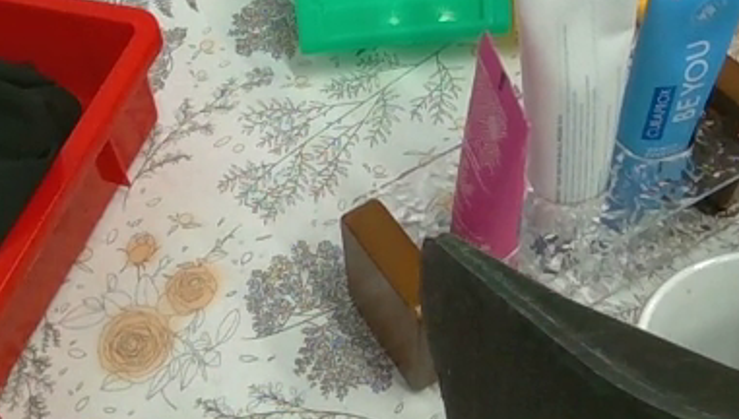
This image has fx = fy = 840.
Q: Using depth, how far is the spot at pixel <353, 253> from the spot at pixel <385, 115>?
A: roughly 0.142m
Q: What is the distance between the spot at pixel <452, 276> and the spot at pixel <532, 359>, measured point to point?
A: roughly 0.031m
Q: I need to know: is the spot at pixel <299, 193> over 1m from the camera? (yes/no)
A: no
Q: What's the depth to the spot at pixel <532, 359>?
A: roughly 0.110m
Q: How far is the spot at pixel <487, 94> located from the spot at pixel <299, 193>?
A: roughly 0.181m
Q: Find the distance between the spot at pixel <452, 276> and the camera.
A: roughly 0.139m
Q: Is the spot at pixel <353, 253> farther from the camera than the spot at pixel <487, 94>? (yes/no)
A: yes
